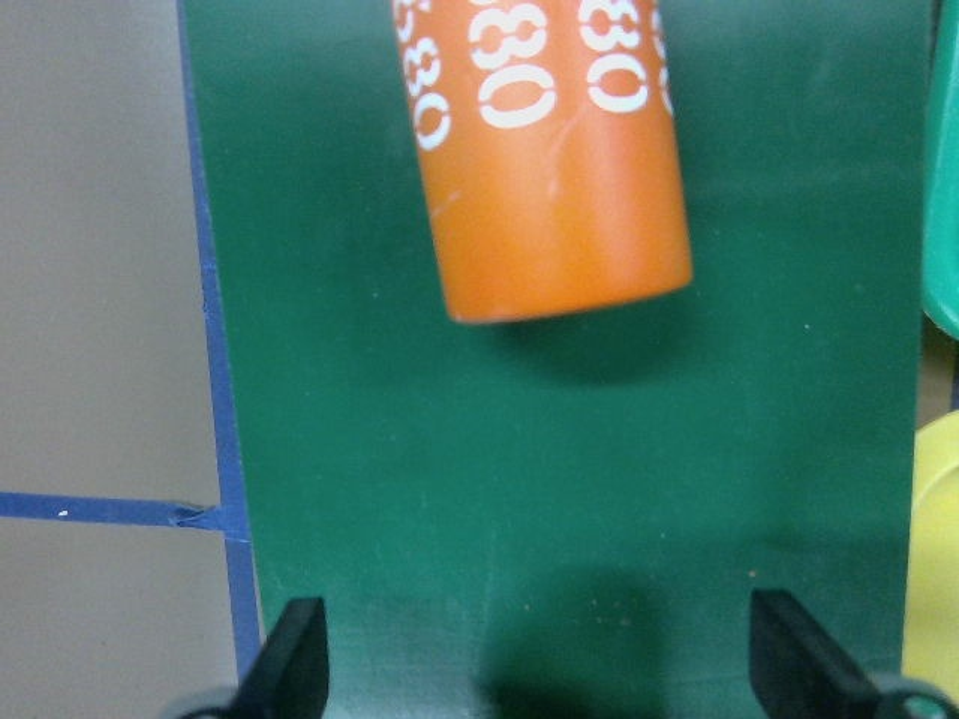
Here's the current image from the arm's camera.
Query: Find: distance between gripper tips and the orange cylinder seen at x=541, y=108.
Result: approximately 11.2 cm
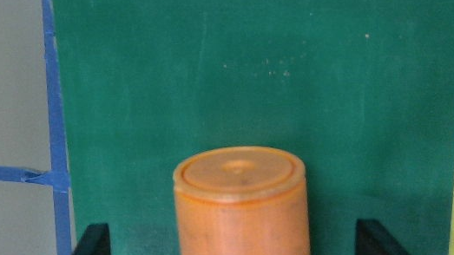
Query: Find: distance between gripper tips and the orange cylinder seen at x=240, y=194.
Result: approximately 4.0 cm
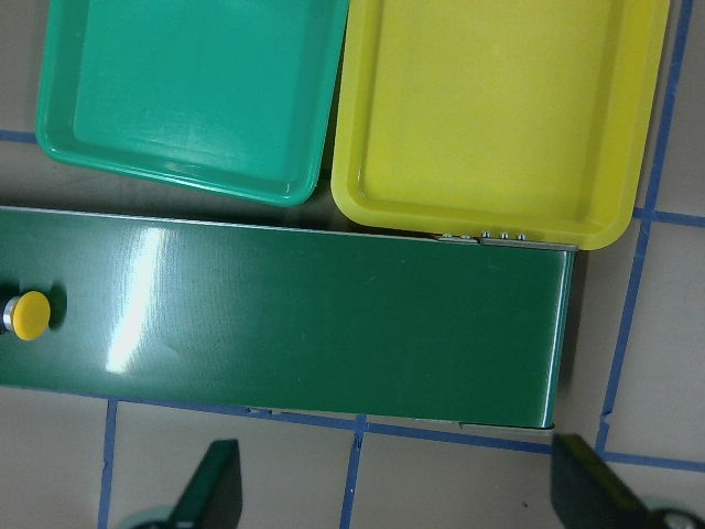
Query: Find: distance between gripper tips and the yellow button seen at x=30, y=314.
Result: approximately 36.6 cm
